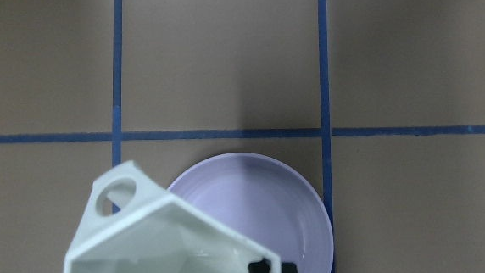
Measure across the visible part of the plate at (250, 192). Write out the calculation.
Actual span ≈ 17.4 cm
Opposite edges: (206, 159), (332, 260)
Span in the image = √((332 - 206)² + (260 - 159)²) = 161 px
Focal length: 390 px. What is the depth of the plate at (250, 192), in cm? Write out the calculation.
Depth = focal length · actual span / span in the image = 390 · 17.4 / 161 = 42.1 cm
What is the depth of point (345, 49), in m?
0.456
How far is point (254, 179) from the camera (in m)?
0.439
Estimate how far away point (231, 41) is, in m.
0.455
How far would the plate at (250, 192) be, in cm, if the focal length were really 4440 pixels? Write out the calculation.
Depth = focal length · actual span / span in the image = 4440 · 17.4 / 161 = 479.9 cm
